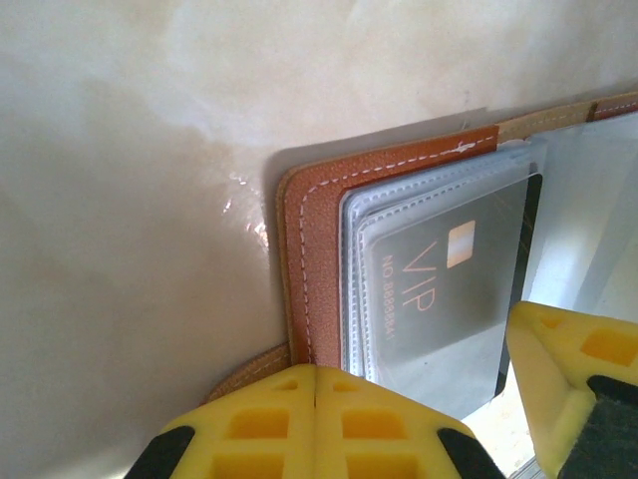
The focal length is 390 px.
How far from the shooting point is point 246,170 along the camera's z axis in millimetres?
68

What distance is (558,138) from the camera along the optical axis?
0.109 m

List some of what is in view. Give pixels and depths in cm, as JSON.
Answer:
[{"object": "grey credit card marked VIP", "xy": [449, 300], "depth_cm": 10.6}]

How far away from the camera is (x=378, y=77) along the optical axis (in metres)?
0.074

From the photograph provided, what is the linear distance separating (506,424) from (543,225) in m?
0.137

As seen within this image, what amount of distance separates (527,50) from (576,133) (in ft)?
0.118

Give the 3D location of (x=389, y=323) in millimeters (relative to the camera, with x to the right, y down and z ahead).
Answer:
(19, 20, 97)

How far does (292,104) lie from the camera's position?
0.067 m

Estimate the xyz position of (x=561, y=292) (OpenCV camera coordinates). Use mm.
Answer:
(95, 19, 148)

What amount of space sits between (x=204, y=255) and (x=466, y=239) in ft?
0.216

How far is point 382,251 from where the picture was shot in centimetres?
8.6

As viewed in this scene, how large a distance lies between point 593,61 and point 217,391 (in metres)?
0.133

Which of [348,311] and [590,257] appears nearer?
[348,311]

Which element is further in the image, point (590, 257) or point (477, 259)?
point (590, 257)

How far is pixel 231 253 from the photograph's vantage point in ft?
0.241

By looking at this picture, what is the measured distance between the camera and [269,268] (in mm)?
80

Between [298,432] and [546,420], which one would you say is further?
[546,420]

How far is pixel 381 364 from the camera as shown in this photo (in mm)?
102
